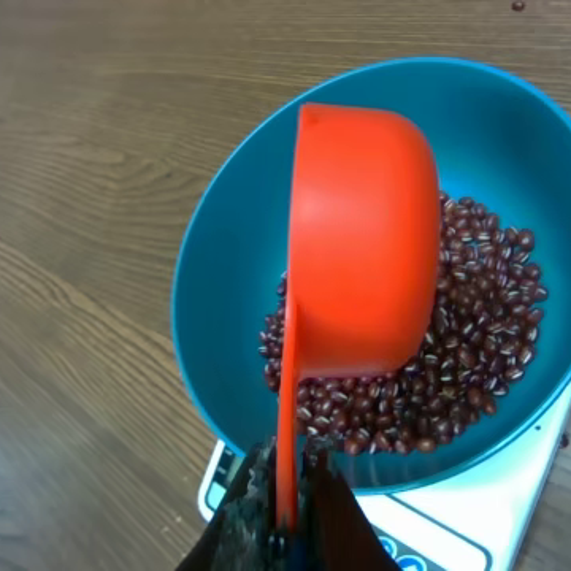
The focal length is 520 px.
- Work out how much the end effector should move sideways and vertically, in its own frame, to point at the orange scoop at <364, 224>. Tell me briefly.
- It's 1 centimeter right and 4 centimeters up.
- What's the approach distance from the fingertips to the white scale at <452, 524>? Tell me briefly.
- 8 centimeters more.
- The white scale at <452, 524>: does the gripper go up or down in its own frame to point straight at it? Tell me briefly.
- It's down.
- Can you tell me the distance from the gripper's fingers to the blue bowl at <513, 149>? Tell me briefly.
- 17 centimeters from the fingertips.
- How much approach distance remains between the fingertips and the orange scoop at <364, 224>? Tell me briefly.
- The orange scoop at <364, 224> is 2 centimeters ahead.
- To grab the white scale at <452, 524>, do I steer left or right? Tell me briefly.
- I'd say right.
